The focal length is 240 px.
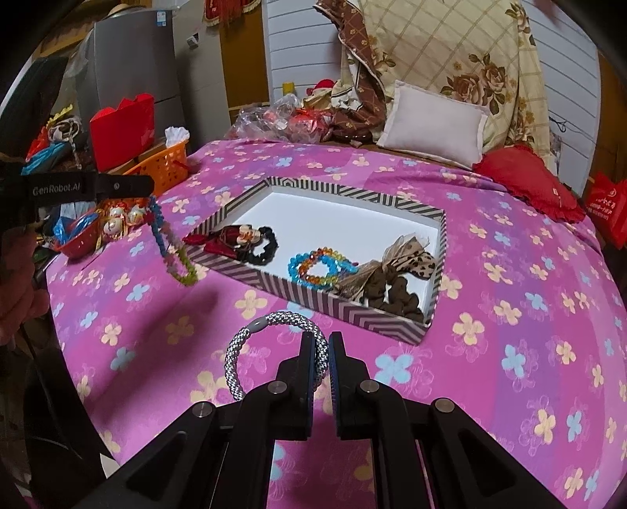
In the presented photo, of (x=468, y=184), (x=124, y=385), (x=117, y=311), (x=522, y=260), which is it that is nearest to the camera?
(x=124, y=385)

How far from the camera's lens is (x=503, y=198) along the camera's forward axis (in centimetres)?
45.6

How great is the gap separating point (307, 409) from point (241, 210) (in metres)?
0.386

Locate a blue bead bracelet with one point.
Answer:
(319, 266)

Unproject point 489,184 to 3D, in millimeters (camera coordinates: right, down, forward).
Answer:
(455, -245, 478)

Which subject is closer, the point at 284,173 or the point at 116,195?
the point at 116,195

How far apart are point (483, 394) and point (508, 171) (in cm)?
69.8

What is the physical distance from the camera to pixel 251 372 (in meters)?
0.207

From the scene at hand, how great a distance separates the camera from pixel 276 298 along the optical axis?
0.884ft

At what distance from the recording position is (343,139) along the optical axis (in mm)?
845

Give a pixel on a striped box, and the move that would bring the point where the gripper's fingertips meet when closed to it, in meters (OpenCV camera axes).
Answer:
(309,301), offset (-0.007, -0.013, 0.114)

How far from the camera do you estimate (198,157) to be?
0.683 meters

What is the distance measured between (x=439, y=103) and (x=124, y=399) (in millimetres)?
1215

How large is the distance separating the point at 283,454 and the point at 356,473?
59 millimetres

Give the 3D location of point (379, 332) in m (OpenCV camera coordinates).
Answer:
(0.063, 0.053, 0.227)

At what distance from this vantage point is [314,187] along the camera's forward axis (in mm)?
409

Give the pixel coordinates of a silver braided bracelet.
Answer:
(262,346)

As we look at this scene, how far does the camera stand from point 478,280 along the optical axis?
0.890 ft

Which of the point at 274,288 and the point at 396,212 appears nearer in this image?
the point at 274,288

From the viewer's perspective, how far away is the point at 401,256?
0.265 m
